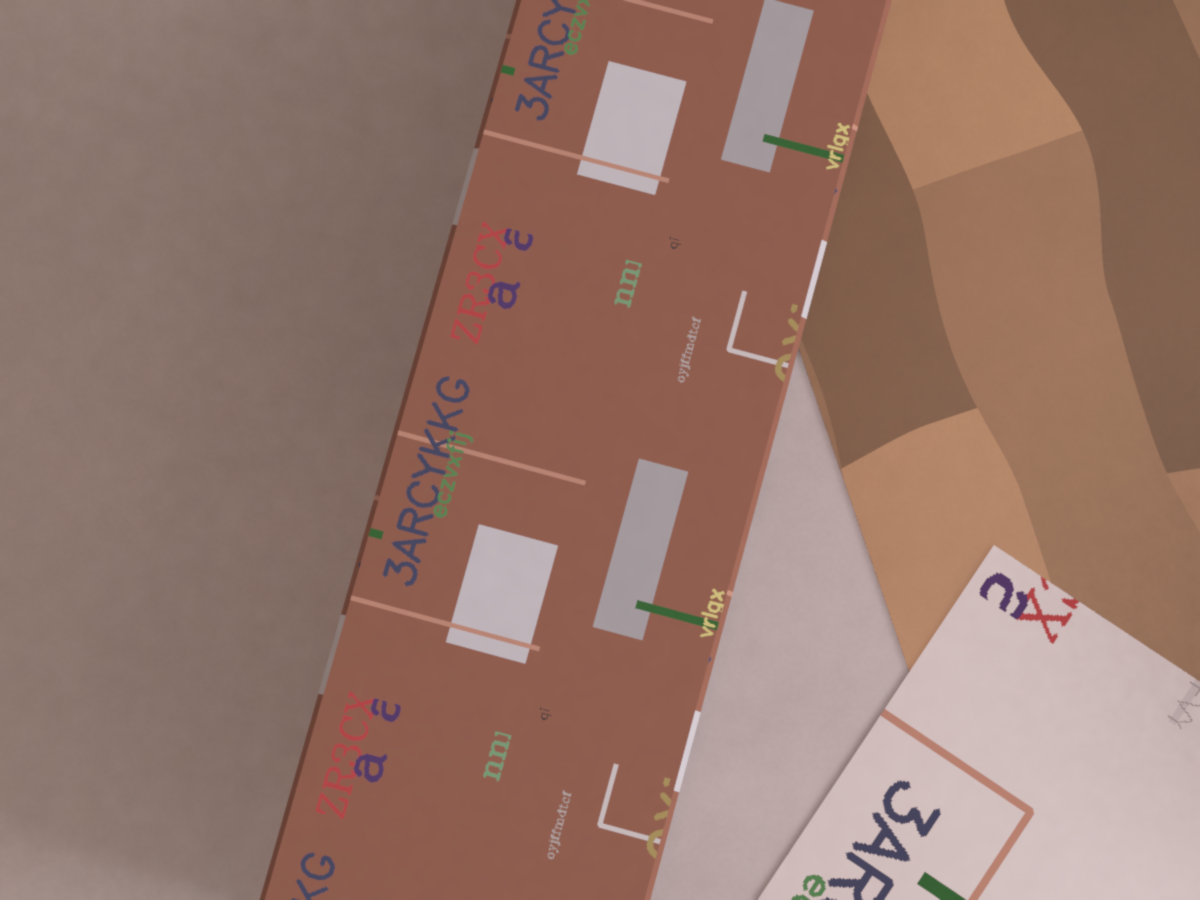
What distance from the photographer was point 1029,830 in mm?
657

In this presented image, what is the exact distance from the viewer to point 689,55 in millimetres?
516

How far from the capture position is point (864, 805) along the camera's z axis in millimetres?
658

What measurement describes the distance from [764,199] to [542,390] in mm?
43

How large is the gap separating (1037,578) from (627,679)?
180 millimetres

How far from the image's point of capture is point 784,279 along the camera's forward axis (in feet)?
1.676

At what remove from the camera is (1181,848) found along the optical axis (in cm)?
65.6

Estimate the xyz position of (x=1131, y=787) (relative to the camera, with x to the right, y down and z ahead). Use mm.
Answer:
(99, 63, 658)

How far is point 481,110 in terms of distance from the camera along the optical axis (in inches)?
26.74

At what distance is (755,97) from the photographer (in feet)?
1.690

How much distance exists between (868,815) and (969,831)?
0.062ft

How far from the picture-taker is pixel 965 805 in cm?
65.8

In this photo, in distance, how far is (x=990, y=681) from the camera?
0.661m

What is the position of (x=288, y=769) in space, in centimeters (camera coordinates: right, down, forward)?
(-5.8, 6.0, 66.0)

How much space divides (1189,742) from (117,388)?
8.38 inches

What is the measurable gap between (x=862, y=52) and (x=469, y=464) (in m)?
0.084

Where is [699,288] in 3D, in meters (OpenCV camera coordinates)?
(0.014, -0.023, 0.511)

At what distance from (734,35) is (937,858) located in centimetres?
20.0
